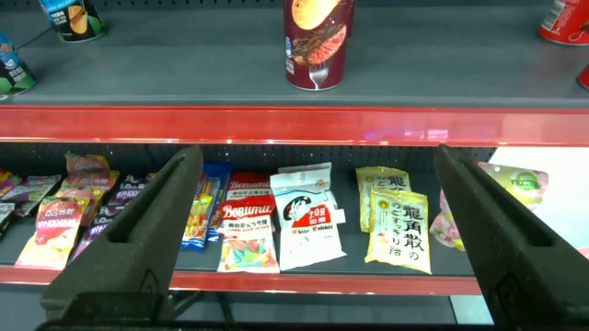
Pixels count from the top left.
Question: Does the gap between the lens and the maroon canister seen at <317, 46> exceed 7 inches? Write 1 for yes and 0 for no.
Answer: 1

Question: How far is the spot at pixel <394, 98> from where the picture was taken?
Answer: I'd say 12.2 inches.

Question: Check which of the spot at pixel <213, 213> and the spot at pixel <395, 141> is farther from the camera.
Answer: The spot at pixel <213, 213>, by depth.

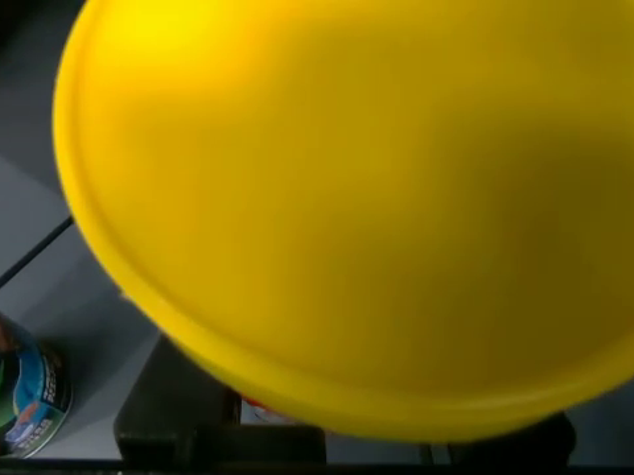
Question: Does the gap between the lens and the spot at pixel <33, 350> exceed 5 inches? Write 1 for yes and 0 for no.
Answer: 1

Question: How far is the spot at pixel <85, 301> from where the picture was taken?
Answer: I'd say 10.1 inches.

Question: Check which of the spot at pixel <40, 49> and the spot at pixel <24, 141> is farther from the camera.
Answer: The spot at pixel <40, 49>, by depth.

